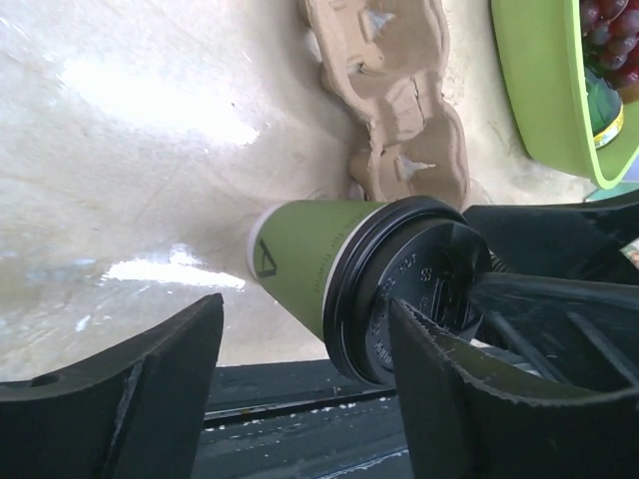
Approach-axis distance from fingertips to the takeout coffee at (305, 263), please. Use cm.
around 3.3 centimeters
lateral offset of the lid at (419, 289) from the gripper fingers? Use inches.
right by 1.9 inches
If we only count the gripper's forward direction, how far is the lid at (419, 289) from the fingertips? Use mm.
around 16 millimeters
